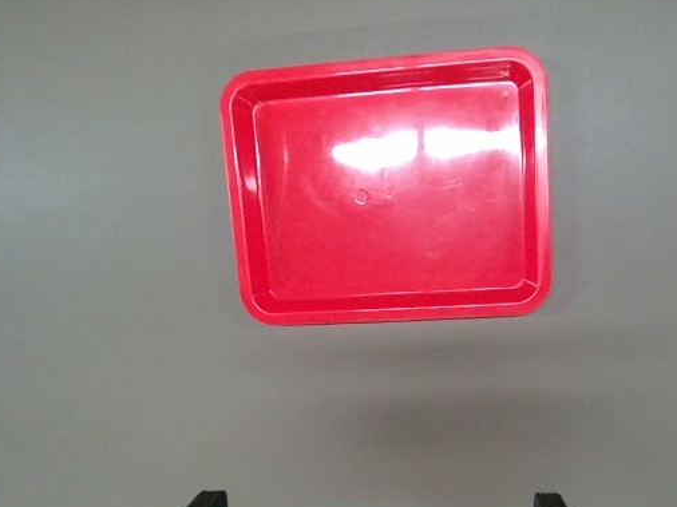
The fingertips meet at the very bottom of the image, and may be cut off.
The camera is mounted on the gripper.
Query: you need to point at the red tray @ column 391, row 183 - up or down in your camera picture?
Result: up
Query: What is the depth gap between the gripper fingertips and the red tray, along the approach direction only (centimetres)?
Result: 40.7
